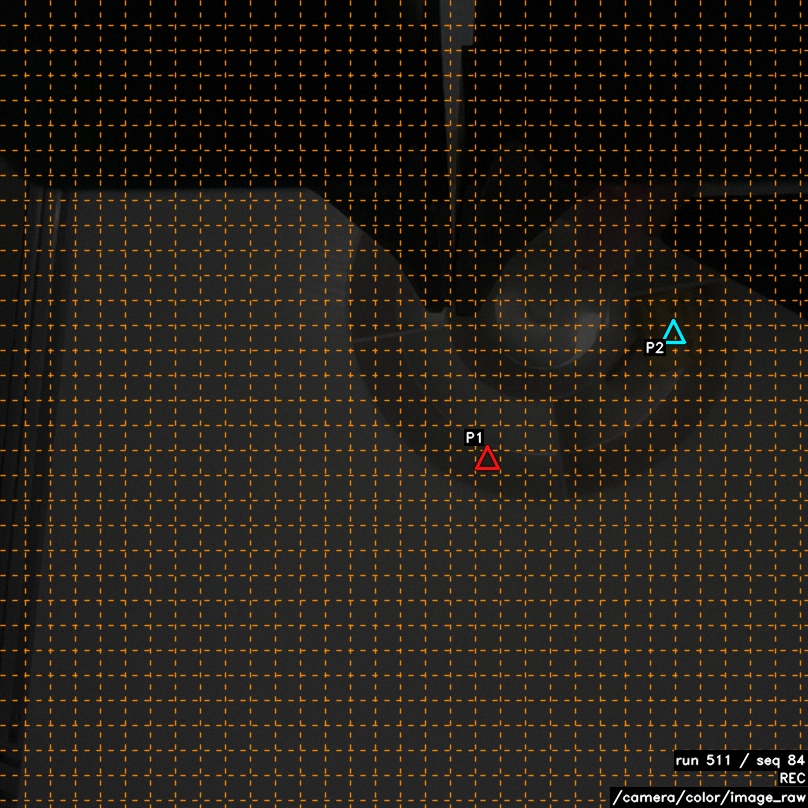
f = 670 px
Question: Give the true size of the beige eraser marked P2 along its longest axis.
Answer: About 3.0 cm.

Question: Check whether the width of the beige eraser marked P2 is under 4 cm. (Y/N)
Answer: Y.

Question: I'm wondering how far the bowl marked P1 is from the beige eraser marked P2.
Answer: About 8.9 cm.

